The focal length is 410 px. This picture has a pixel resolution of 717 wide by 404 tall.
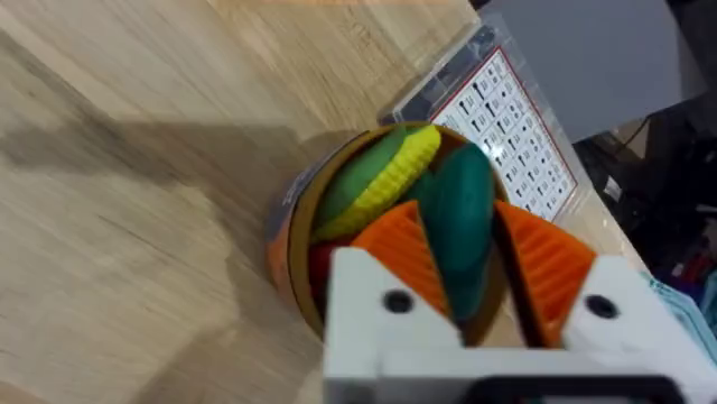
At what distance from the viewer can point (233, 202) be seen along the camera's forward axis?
0.26 metres

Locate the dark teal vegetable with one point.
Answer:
(459, 202)

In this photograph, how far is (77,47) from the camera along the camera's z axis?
220 mm

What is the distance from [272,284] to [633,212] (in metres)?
2.35

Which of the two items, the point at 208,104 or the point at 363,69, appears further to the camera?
the point at 363,69

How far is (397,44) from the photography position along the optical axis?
31.7 centimetres

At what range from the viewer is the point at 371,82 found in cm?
30.6

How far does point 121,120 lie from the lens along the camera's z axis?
9.04 inches

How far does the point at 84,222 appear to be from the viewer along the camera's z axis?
221 millimetres

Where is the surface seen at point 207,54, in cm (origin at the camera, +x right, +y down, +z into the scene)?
(-9.1, -9.3, 25.1)

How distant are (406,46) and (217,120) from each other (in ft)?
0.52

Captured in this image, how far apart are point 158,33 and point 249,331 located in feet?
0.62

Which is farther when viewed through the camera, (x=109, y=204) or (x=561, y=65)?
(x=561, y=65)

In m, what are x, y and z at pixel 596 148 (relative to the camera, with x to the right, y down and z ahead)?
(1.153, -0.274, 1.950)

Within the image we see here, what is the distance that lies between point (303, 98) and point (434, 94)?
0.325ft

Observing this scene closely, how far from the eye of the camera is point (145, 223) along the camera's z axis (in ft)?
0.77

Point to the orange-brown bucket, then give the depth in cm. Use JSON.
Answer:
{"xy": [294, 242], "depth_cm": 17.5}

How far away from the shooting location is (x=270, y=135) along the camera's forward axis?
27.0 centimetres

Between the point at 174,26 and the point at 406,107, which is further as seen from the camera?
the point at 406,107
